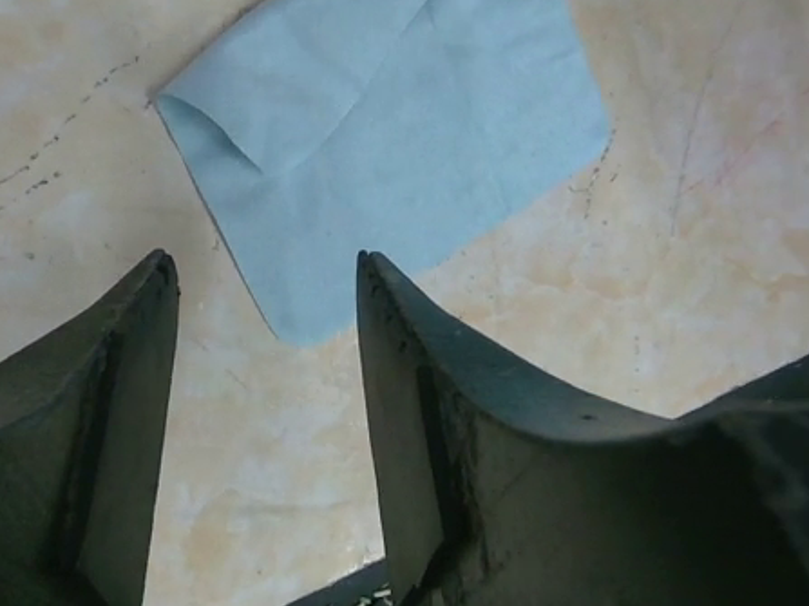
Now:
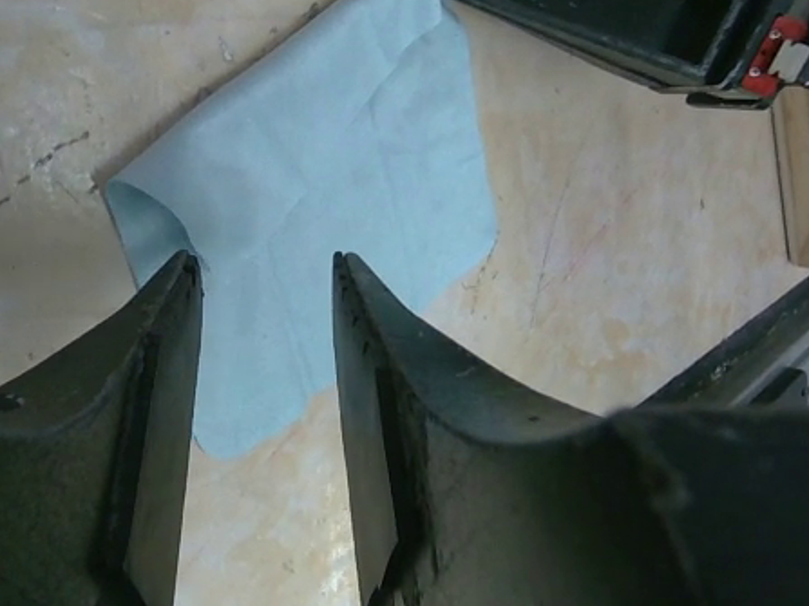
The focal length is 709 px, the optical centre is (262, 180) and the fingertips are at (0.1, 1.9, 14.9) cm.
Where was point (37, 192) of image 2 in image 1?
[98, 109]
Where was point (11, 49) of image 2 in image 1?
out of view
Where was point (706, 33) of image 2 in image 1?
out of view
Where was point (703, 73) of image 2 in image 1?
out of view
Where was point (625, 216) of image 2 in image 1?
[808, 109]
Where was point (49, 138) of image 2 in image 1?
[105, 63]
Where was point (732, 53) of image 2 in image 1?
out of view
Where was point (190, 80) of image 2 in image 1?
[230, 2]
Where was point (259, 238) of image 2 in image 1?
[313, 142]
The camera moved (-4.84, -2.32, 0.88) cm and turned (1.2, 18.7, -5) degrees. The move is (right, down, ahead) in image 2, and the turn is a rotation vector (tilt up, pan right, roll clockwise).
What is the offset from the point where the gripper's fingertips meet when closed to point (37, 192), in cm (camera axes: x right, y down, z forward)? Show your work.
Same point in image 1: (98, 109)
Lens distortion: small
Corrected for the turn = (98, 109) rotated by (-1.2, -18.7, 5) degrees = (-168, 88)
Shift in x = -168 - 37 = -205 px
Pixels from centre = -168 - 262 = -430 px
Depth = (focal length * move right - pixels from centre * move ahead) / shift = (709 * (-4.84) - (-430) * 0.88) / (-205) = (-3431.56 - (-378.4)) / (-205) = -3053.16 / (-205) = 14.9 cm
Right of the camera = (x - centre x) * depth / focal length = (37 - 262) * 14.9 / 709 = -4.7 cm
Down from the camera = (y - centre y) * depth / focal length = (192 - 180) * 14.9 / 709 = 0.3 cm
From the fingertips = (right, down, depth) - fingertips = (-4.7, 0.3, 14.9) - (0.1, 1.9, 14.9) = (-4.8, -1.6, 0.0) cm
Would closing now pinch that exact spot? maybe
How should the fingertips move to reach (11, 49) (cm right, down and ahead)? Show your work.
Same point in image 1: out of view, so can't triangulate
Depth by eye ~ 14.5 cm
Right of the camera = (x - centre x) * depth / focal length = (11 - 262) * 14.5 / 709 = -5.1 cm
Down from the camera = (y - centre y) * depth / focal length = (49 - 180) * 14.5 / 709 = -2.7 cm
From the fingertips = (right, down, depth) - fingertips = (-5.1, -2.7, 14.5) - (0.1, 1.9, 14.9) = (-5.2, -4.6, -0.4) cm
Would closing now pinch that exact spot? no
